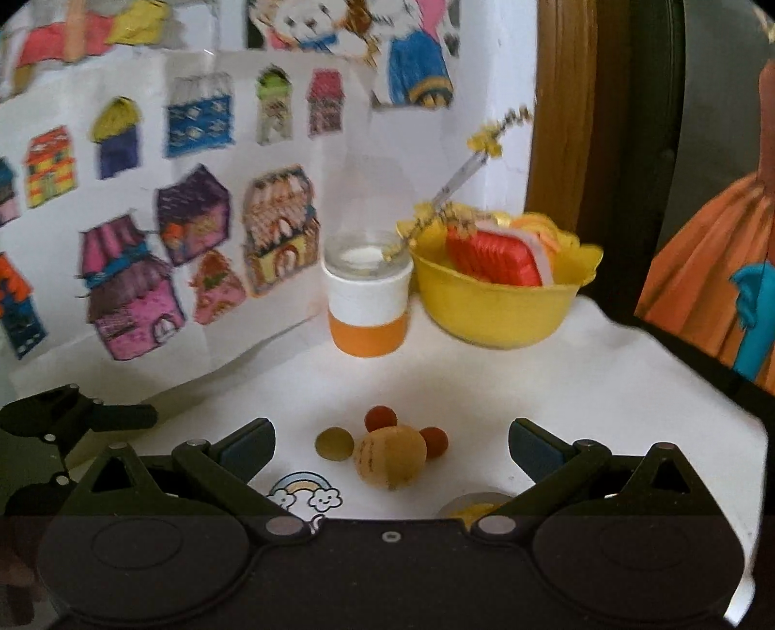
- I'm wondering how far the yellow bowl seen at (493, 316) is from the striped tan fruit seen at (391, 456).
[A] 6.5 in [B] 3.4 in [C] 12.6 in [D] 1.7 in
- A
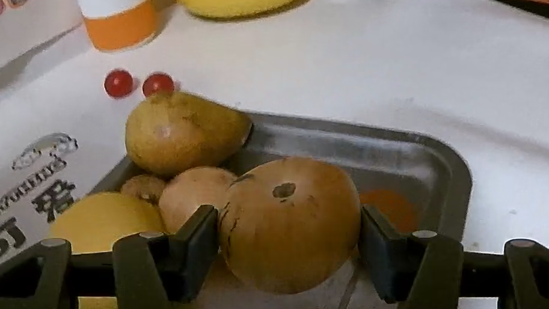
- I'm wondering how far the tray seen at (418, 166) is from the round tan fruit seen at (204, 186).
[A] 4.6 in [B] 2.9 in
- A
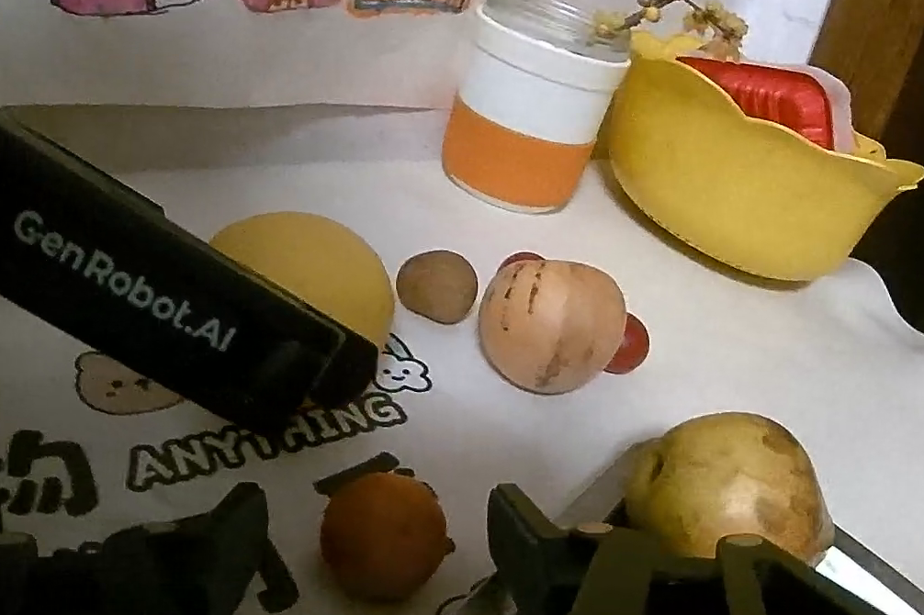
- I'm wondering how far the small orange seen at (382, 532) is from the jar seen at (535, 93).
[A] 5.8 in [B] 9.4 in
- B
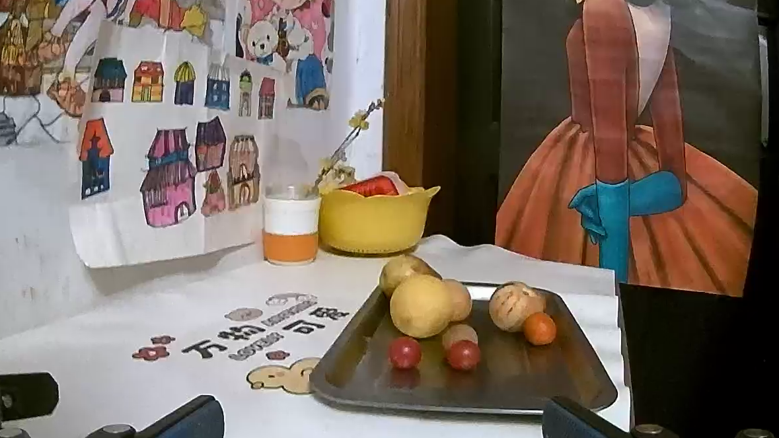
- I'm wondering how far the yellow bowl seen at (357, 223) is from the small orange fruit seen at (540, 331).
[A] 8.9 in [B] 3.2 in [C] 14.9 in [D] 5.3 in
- C
